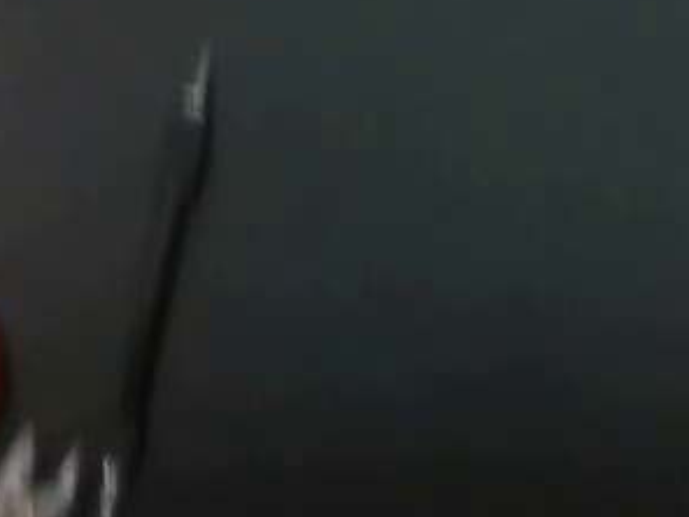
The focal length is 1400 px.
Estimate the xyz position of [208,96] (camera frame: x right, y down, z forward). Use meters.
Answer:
(-0.038, -0.045, 0.395)

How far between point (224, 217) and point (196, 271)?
17 mm

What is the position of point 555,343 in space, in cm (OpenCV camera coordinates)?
(5.4, 2.2, 35.7)

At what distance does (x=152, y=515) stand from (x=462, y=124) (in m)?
0.132

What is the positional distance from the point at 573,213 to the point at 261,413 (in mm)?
97

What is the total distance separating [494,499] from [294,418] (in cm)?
5.4

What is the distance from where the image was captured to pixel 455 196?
375 millimetres

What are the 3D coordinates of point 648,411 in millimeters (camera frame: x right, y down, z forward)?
(76, 38, 348)

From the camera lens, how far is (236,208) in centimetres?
37.9

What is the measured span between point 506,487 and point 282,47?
0.467 feet

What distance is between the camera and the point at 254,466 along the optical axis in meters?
0.351

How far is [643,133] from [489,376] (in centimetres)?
8.2

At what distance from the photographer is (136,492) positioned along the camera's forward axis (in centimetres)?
35.1

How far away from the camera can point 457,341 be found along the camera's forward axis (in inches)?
14.16

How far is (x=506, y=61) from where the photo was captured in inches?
15.46

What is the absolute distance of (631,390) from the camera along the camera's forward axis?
350 millimetres

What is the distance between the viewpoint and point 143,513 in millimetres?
349

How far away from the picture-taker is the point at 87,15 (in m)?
0.411
